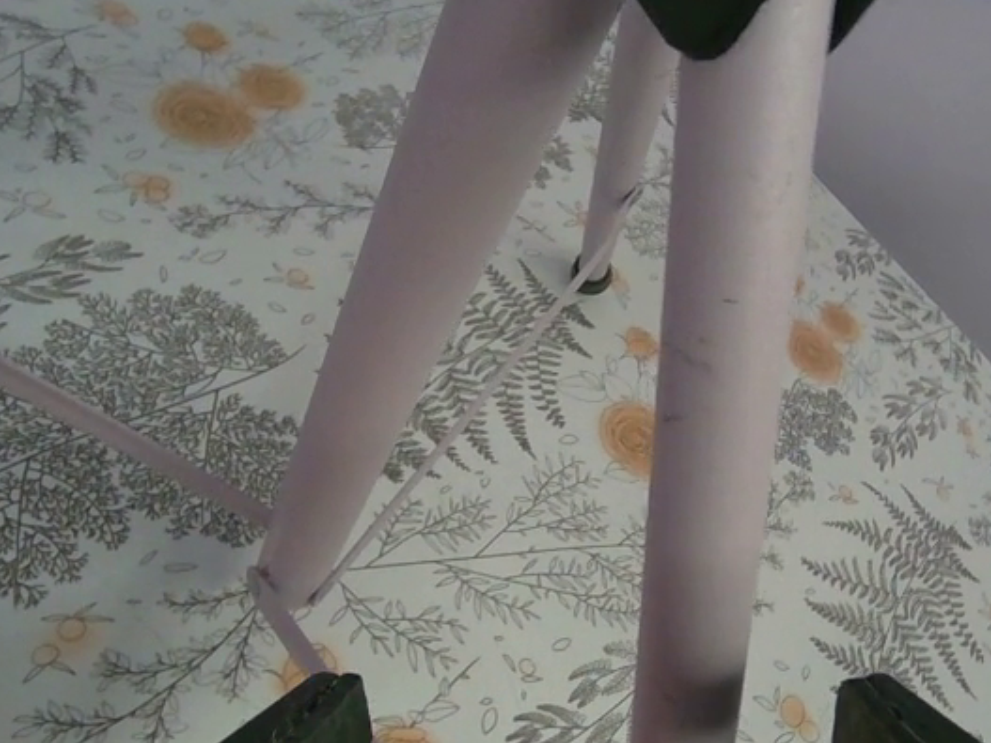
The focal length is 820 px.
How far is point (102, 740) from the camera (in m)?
0.220
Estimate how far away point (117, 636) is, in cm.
23.4
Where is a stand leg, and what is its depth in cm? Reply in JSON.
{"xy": [749, 93], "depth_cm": 7.1}
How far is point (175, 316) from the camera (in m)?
0.297
